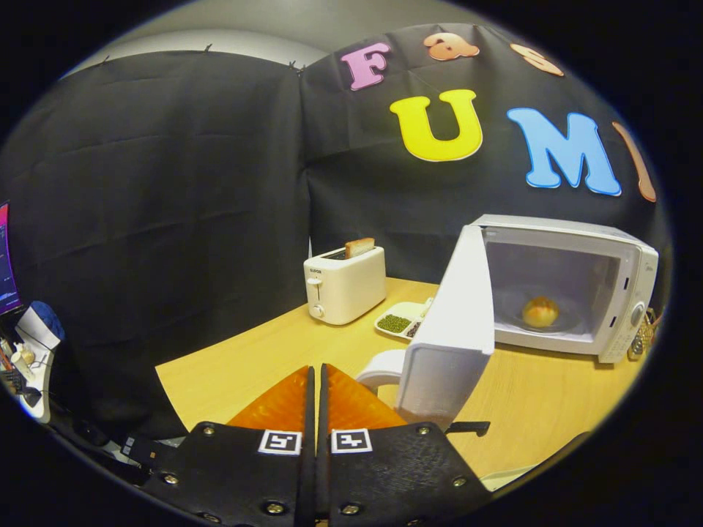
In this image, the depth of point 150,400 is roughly 471 millimeters.
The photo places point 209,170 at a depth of 609 millimeters.
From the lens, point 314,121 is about 820 millimeters away.
